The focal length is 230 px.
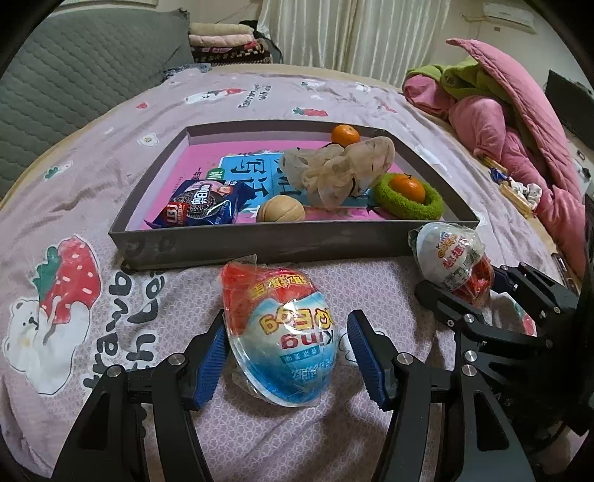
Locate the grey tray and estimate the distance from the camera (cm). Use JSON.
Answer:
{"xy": [260, 245], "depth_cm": 14.2}

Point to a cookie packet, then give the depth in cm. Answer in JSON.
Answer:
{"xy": [201, 208], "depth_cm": 14.0}

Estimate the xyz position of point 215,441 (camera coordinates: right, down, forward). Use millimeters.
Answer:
(-40, 95, 82)

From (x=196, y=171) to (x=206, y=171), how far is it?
0.012m

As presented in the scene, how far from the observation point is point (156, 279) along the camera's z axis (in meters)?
0.139

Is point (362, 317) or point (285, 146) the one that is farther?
point (285, 146)

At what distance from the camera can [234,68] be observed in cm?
98.1

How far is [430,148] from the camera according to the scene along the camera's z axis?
371 mm

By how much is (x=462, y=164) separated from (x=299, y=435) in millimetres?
501

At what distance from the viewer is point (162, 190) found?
0.201 m

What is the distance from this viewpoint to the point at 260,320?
8.9 centimetres

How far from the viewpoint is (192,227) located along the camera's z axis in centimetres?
12.5

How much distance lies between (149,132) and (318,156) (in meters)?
0.326

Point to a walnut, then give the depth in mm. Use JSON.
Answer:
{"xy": [281, 213], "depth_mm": 142}

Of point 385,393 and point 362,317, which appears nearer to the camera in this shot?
point 385,393

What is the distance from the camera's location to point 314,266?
0.156 metres

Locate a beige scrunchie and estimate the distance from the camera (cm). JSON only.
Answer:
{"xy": [334, 171], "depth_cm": 16.4}

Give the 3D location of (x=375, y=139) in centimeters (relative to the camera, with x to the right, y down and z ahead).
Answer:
(6.4, -8.9, 15.5)

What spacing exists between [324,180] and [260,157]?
4.83 inches

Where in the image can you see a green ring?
(408, 202)

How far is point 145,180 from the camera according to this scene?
0.567 feet

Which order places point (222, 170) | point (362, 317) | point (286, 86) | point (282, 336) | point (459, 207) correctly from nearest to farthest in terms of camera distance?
point (282, 336), point (362, 317), point (459, 207), point (222, 170), point (286, 86)
